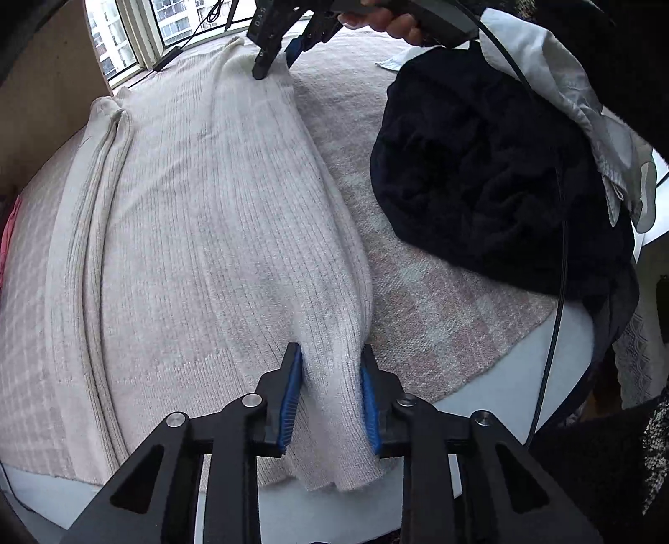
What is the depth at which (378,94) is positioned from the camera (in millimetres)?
212

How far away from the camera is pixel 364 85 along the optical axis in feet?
0.710

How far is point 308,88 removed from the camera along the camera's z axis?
0.707 feet

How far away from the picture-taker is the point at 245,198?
0.579 feet
